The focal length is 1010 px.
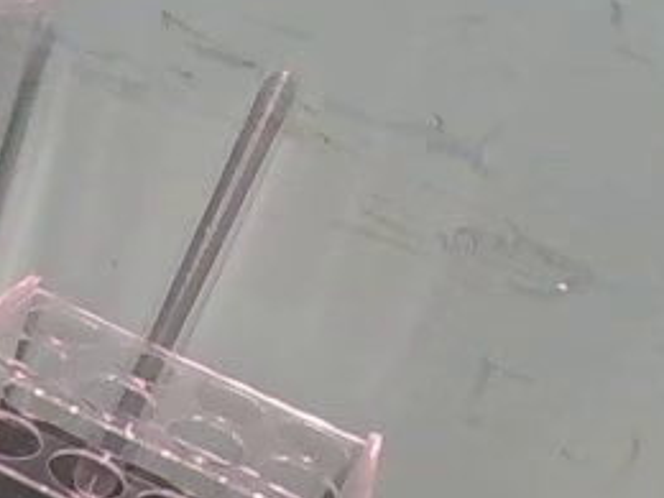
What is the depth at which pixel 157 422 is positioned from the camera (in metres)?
0.403

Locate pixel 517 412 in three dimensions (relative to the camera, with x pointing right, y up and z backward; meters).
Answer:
(0.070, -0.064, -0.401)

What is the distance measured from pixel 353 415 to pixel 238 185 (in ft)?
0.340

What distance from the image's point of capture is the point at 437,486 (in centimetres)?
41.3

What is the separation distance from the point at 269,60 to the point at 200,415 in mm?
141

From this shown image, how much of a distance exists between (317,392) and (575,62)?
15.3 cm

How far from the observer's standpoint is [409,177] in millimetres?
384

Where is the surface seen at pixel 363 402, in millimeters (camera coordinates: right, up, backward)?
(12, -62, -409)

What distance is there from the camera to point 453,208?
38.5 cm

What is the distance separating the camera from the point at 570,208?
1.246ft

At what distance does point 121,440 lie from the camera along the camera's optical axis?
39.9 centimetres

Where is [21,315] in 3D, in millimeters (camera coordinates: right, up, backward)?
(-121, -25, -382)

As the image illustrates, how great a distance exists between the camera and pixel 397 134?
0.381 metres

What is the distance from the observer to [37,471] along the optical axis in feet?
1.210

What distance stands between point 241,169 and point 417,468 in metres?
0.140

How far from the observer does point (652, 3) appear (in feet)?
1.182

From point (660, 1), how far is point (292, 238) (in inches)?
5.73

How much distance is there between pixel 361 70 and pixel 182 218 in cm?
8.8
